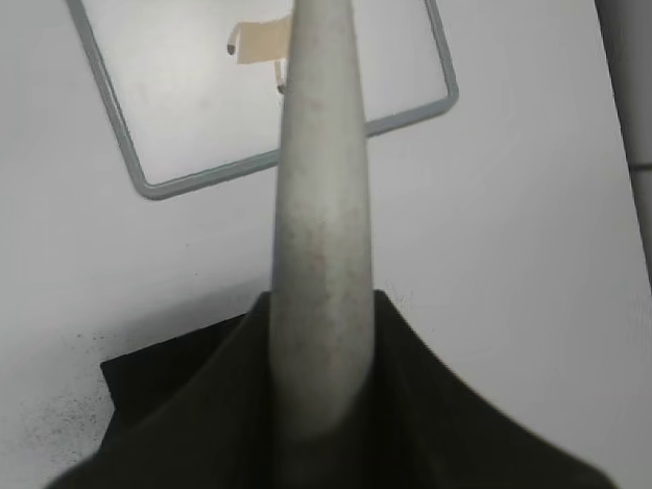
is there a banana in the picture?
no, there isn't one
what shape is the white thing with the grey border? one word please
rectangular
Compare the depth of the spot at pixel 219,136 and the spot at pixel 347,114. Which is farther? Tell me briefly.
The spot at pixel 219,136 lies farther out.
which is nearer, the spot at pixel 593,56 or the spot at pixel 213,164
Tell me briefly.
I'd say the spot at pixel 213,164.
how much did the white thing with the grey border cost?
i can't tell its price from a photo.
So how far away from us is the spot at pixel 184,62 in this picture (metres)? Tell me briefly.
Approximately 0.309 meters.
depth from camera for the spot at 318,203
Give it in metres. Tell me briefly.
About 0.088 meters from the camera.
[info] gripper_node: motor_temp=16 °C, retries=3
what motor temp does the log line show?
16 °C
